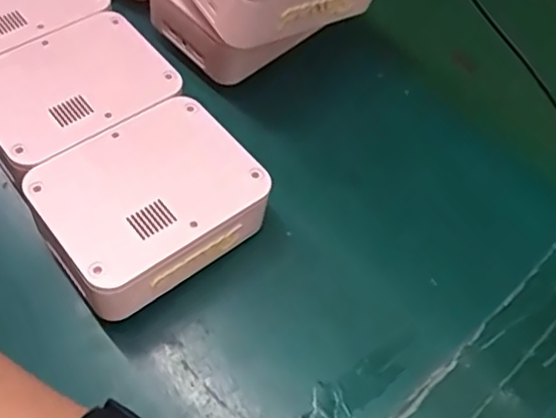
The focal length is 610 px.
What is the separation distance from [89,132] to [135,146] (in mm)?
31

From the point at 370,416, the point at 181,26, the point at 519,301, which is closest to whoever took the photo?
the point at 370,416

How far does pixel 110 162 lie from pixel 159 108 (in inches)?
2.12

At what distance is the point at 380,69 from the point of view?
46.5 cm

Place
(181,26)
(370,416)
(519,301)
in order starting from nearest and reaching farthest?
(370,416)
(519,301)
(181,26)

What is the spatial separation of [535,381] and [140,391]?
22.6 centimetres

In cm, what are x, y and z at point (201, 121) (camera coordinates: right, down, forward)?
(-5.0, -5.7, 39.2)

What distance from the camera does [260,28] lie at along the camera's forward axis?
38.3 cm

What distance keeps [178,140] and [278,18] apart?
98 mm

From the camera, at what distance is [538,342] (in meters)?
0.378

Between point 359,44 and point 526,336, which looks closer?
point 526,336

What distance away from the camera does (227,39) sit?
386 millimetres

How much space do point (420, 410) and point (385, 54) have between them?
0.822 feet

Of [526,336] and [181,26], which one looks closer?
[526,336]

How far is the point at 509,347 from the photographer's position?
14.79 inches

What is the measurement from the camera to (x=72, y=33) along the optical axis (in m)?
0.418

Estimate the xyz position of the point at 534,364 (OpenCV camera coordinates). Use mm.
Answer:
(146, 89, 371)

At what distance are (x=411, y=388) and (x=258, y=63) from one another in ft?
0.800

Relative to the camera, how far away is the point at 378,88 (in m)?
0.468

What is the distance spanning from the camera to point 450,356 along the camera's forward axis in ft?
1.220

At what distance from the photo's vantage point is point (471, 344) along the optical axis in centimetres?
37.6

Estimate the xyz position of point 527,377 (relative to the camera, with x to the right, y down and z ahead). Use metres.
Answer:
(0.141, 0.095, 0.367)

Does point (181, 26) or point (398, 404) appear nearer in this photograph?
point (398, 404)
